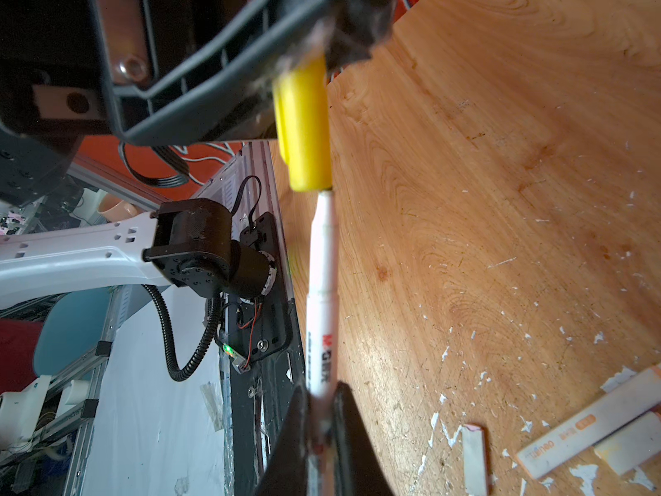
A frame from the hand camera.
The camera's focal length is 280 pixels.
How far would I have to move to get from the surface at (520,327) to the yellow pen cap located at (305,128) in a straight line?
225 mm.

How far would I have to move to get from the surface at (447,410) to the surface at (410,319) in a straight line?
70 mm.

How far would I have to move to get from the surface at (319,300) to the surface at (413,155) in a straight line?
285 mm.

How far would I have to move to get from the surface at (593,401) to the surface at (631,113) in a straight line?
203 mm.

